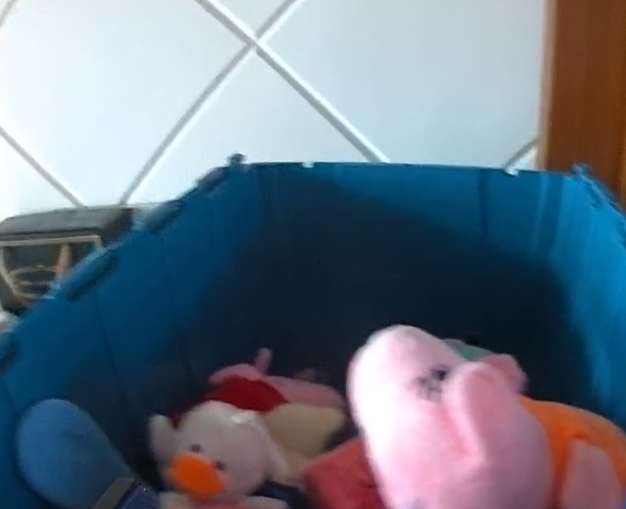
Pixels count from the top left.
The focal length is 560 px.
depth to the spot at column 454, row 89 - 0.811 meters
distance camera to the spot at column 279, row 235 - 0.665 meters
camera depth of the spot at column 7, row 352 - 0.269 meters
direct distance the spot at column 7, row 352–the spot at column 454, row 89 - 0.723 meters
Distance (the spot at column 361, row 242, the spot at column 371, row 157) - 0.266 meters
